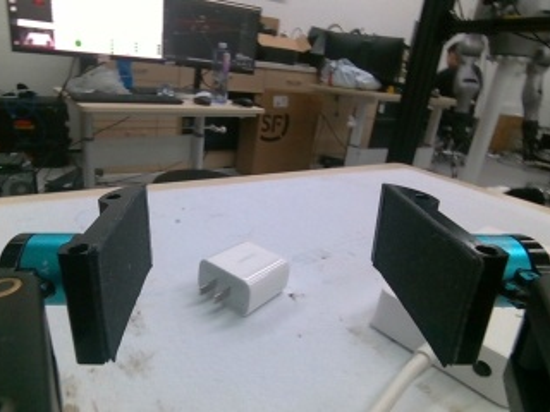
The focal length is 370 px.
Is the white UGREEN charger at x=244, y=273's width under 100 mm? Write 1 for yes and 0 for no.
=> 1
